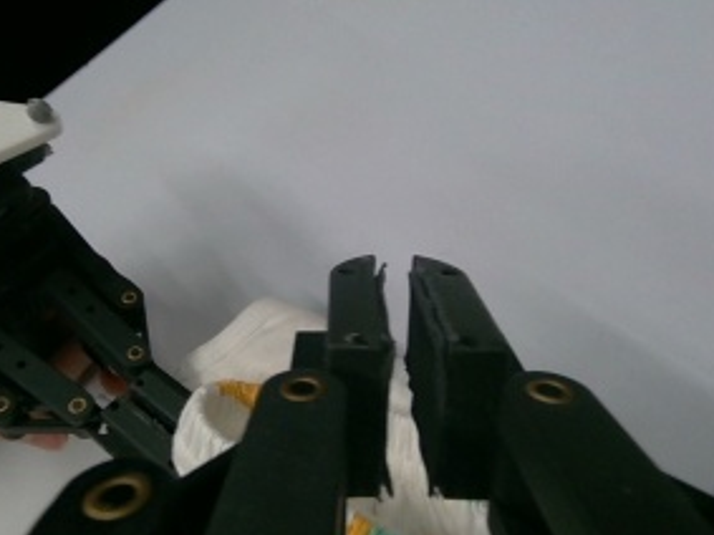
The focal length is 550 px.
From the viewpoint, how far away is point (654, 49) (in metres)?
0.242

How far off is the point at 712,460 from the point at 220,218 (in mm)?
234

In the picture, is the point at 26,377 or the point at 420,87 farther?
the point at 420,87

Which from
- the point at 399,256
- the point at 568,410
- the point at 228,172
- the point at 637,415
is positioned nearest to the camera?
the point at 568,410

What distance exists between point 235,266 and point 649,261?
0.578ft

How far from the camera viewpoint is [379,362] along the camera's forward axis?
75 mm

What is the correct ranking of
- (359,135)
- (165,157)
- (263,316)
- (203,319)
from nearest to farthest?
(263,316), (203,319), (359,135), (165,157)

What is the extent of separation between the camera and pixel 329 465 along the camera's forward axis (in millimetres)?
55

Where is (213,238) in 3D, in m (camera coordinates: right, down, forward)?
(-0.076, -0.015, 0.285)

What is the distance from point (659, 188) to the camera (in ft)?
0.665

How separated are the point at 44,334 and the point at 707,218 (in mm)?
237

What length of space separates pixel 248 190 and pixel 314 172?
0.131 feet

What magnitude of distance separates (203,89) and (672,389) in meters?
0.341

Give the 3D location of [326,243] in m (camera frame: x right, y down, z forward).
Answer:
(-0.014, -0.011, 0.251)

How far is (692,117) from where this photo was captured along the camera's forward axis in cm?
21.4

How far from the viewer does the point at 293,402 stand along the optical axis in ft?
0.215

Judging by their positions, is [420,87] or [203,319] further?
[420,87]

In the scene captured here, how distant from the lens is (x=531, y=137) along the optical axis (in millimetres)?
241

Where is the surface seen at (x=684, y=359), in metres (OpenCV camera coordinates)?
(0.098, 0.028, 0.167)

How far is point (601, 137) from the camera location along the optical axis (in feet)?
0.741

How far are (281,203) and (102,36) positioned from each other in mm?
453

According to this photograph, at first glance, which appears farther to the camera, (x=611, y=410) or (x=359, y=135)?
(x=359, y=135)

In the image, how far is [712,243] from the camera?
18.4 centimetres
